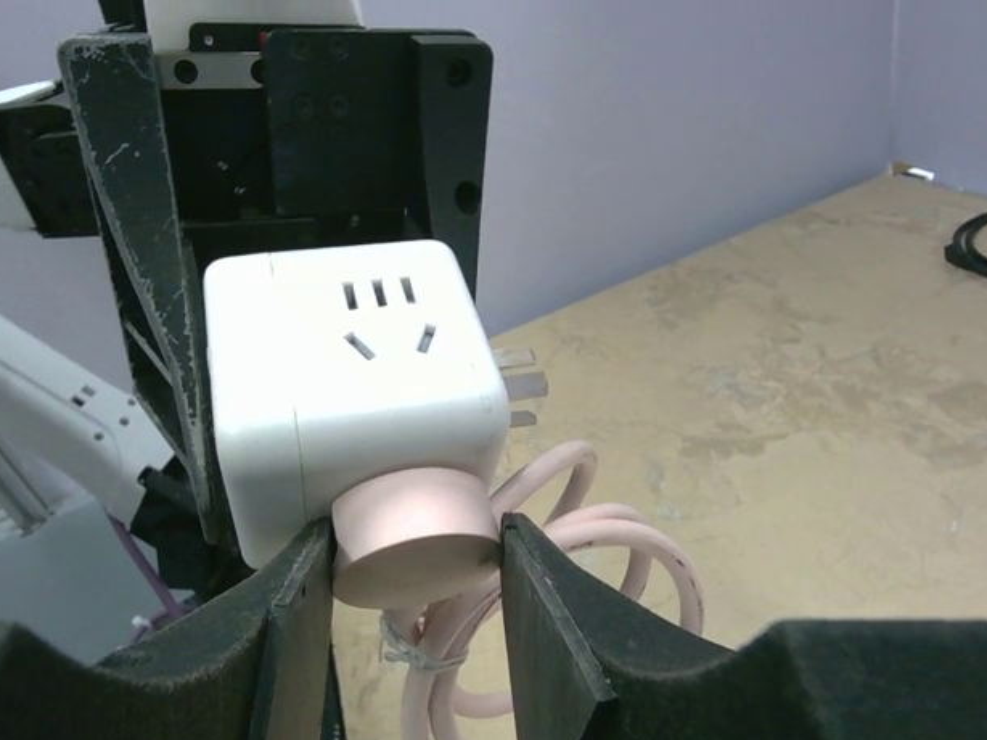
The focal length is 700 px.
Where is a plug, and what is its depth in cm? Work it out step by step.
Pixel: (359, 393)
Edge pixels: (214, 419), (507, 397)
Span in the image = √((507 - 214)² + (419 - 397)²) = 294 px
True span ≈ 5.6 cm
Distance from the camera = focal length · true span / span in the image = 700 · 5.6 / 294 = 13.3 cm
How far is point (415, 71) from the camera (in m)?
0.181
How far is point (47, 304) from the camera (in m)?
0.672
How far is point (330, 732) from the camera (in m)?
0.421
